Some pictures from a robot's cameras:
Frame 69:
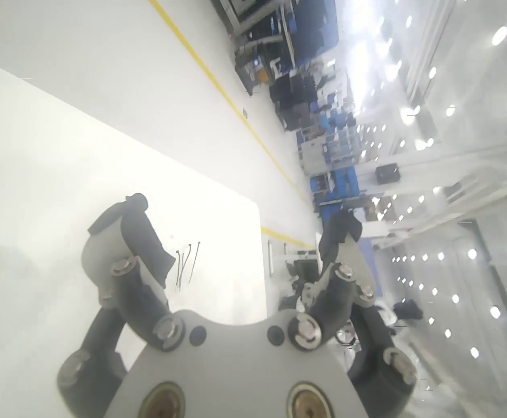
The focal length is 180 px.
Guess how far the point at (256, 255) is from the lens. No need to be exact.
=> Roughly 0.7 m from the viewpoint.
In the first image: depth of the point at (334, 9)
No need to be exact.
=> I'd estimate 2.5 m.
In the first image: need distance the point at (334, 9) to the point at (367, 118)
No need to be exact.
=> They're about 3.5 m apart.
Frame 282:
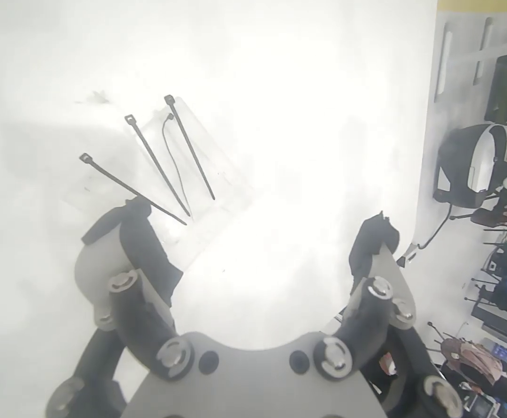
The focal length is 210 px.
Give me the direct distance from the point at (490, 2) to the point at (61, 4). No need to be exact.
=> It's about 2.9 m.
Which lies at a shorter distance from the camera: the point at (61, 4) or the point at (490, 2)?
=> The closer one is the point at (61, 4).
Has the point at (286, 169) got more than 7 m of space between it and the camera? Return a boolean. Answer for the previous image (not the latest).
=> False
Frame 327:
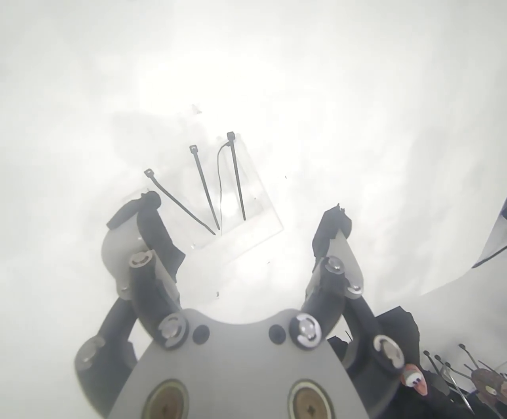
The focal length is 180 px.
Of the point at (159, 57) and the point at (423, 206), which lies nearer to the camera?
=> It's the point at (159, 57).
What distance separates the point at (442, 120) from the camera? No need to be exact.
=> 0.2 m.
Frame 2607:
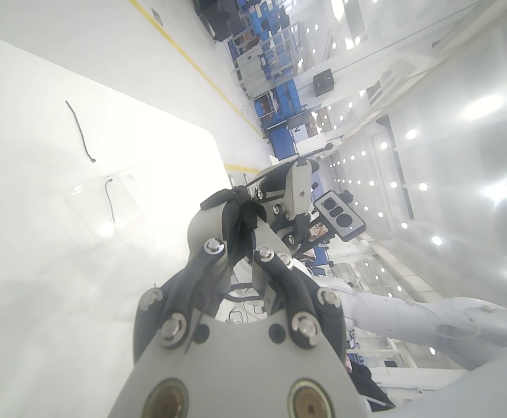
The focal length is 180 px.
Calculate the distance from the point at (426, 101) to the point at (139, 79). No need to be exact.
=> Just about 5.9 m.
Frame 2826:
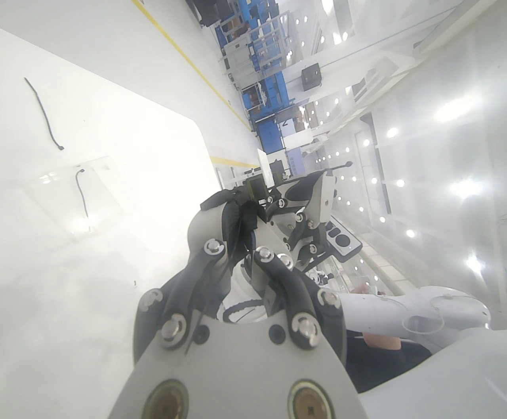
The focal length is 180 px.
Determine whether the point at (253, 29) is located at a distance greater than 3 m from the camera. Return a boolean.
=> True
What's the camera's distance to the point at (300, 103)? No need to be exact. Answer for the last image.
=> The point at (300, 103) sits about 5.3 m away.
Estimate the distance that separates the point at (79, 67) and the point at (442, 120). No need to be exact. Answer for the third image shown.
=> About 0.4 m.
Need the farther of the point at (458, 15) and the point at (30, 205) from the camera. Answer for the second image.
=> The farther one is the point at (458, 15).
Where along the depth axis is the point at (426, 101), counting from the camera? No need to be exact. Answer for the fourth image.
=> Somewhere near 4.1 m.
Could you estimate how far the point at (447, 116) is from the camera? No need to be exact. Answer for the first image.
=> It's about 4.5 m away.
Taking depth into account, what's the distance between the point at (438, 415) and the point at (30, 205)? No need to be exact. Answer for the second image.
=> Just about 0.2 m.
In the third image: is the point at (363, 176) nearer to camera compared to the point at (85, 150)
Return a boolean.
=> False
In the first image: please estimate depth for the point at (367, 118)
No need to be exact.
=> 5.2 m from the camera.
